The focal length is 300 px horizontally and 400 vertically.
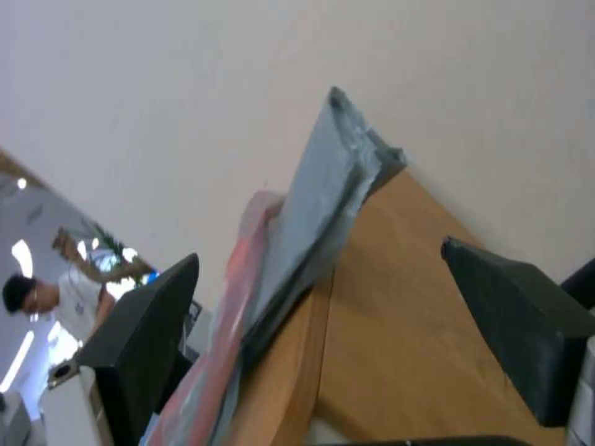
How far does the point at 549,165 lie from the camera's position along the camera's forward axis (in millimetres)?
426

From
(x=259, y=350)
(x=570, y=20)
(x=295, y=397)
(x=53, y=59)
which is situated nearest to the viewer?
(x=295, y=397)

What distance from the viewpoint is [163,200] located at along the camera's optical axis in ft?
1.804

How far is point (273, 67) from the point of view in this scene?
1.401 feet

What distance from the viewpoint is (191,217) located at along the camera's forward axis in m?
0.555

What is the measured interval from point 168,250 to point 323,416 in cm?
51.8

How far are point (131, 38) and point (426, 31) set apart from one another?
16.37 inches

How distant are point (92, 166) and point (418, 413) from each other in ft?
1.973

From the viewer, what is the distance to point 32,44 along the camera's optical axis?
470mm

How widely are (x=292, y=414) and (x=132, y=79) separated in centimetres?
47.3

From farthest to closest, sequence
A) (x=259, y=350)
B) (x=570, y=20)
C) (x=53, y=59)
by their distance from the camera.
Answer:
(x=53, y=59) > (x=570, y=20) > (x=259, y=350)

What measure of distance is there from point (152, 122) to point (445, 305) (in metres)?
0.467

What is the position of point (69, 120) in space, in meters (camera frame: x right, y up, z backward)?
(-0.394, 0.135, -0.514)

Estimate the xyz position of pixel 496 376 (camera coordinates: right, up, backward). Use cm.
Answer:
(17.0, -9.8, -25.4)

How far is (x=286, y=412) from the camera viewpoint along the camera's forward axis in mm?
147

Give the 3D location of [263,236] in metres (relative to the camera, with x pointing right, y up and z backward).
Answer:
(-0.024, -0.006, -0.215)

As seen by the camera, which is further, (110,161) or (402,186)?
(110,161)

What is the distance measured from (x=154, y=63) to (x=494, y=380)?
51.5cm

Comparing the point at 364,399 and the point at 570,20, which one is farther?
the point at 570,20

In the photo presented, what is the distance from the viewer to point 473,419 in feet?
0.678

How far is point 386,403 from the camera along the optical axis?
173 millimetres

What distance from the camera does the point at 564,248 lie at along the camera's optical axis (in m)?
0.471

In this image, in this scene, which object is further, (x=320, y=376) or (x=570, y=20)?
(x=570, y=20)
